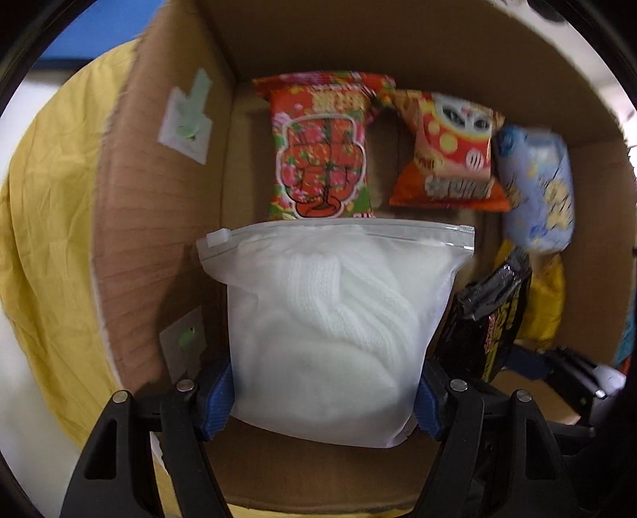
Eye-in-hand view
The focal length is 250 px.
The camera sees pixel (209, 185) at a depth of twelve centimetres.
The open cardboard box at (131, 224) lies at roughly seven centimetres from the camera.
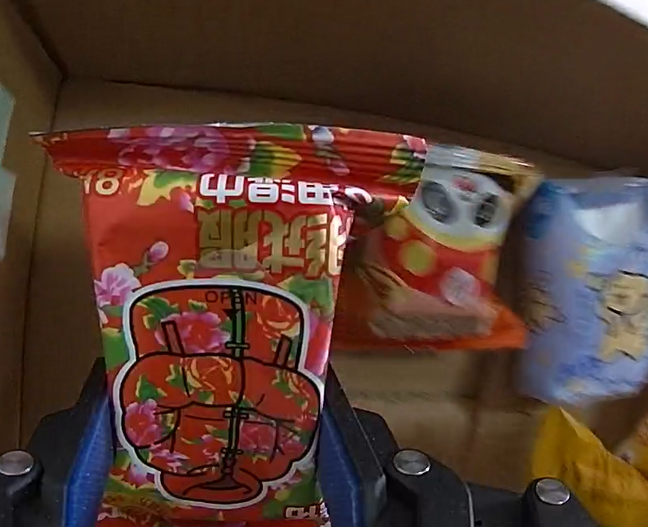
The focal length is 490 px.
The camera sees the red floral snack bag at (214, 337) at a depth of nine centimetres.
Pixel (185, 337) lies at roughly nine centimetres from the camera.
